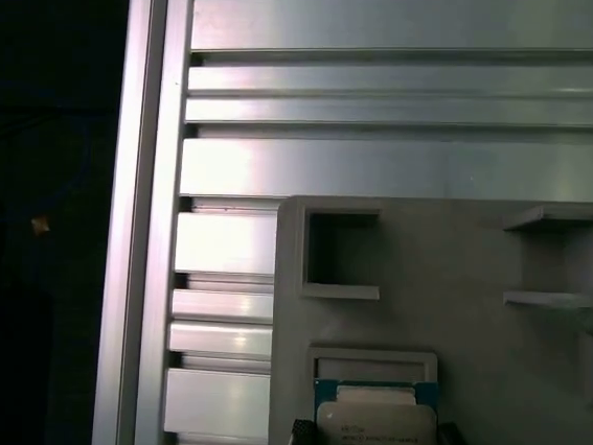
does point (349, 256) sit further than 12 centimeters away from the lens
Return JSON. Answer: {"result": true}
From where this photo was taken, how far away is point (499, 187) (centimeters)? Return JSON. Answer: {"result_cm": 19.9}
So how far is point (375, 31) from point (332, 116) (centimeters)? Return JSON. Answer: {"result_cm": 5.0}
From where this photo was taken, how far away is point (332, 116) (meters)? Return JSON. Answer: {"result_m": 0.214}
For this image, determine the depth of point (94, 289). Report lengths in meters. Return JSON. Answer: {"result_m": 1.079}
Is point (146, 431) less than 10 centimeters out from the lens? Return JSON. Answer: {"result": false}
